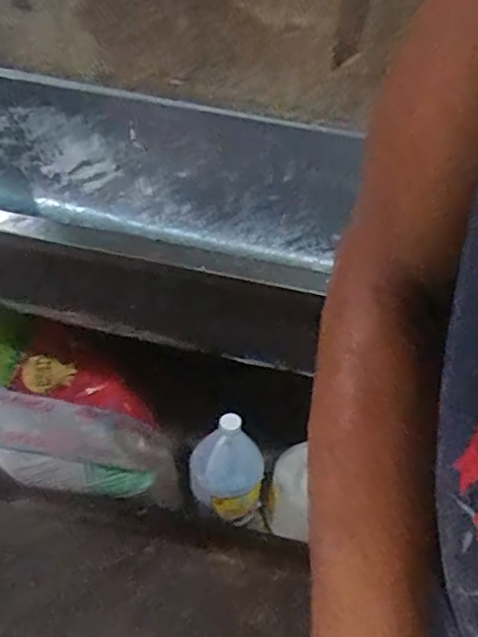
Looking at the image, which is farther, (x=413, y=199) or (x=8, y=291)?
(x=8, y=291)

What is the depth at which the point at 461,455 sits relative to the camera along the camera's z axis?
0.239 metres

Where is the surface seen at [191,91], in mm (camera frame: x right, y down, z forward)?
(-90, -430, 1158)

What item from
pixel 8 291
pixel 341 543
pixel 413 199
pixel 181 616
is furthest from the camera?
pixel 181 616

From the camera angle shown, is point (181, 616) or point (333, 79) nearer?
point (333, 79)

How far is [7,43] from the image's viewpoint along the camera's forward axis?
1.216m

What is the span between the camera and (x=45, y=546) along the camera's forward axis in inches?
47.45

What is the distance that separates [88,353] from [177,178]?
398 millimetres

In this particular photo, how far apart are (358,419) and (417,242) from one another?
0.292 feet

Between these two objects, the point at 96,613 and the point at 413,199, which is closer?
the point at 413,199

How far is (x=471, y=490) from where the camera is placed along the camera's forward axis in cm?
24.2

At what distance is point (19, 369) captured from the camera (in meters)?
1.190

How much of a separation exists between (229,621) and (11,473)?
513mm

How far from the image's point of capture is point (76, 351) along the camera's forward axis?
1248mm

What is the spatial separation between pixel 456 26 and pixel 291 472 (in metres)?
1.089

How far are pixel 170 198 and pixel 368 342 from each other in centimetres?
99.1

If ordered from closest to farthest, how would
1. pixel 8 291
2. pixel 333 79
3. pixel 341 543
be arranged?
pixel 341 543, pixel 8 291, pixel 333 79

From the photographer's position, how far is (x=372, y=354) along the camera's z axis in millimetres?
298

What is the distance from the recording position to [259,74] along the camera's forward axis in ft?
3.581

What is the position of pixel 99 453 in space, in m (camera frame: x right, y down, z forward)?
(-0.264, 0.257, 1.177)

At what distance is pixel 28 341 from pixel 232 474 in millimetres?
470

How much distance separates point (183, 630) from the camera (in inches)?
47.31

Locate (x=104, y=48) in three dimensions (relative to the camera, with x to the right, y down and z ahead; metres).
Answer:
(-0.265, -0.534, 1.212)
